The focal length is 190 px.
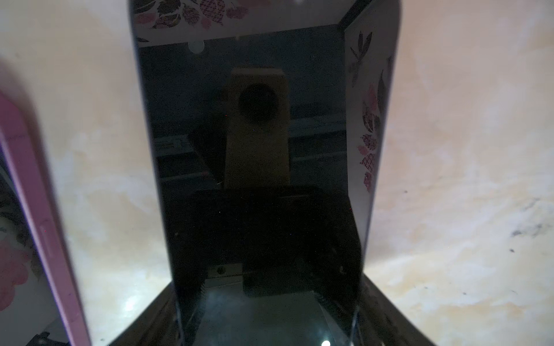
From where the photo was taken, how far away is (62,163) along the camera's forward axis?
0.073 meters

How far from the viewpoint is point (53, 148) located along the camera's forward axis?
7.0 cm

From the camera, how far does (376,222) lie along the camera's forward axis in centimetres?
8.8

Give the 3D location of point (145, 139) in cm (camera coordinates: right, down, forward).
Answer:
(-4.5, -0.9, 7.1)

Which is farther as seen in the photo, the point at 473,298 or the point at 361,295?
the point at 473,298

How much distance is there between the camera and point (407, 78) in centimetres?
6.6

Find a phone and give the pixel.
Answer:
(254, 150)

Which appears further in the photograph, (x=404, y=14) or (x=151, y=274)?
(x=151, y=274)

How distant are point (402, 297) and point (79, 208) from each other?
0.532ft

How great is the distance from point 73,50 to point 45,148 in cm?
3.6

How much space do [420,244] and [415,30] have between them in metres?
0.087

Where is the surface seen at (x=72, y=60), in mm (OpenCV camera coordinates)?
(-62, -30, 61)

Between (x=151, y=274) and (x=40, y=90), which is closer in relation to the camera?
(x=40, y=90)

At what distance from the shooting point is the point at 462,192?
8.4 cm

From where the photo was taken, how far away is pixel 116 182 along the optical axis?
0.250 ft

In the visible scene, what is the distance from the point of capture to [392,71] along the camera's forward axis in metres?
0.065

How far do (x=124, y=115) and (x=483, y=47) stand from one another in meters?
0.122

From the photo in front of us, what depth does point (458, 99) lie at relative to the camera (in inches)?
2.73
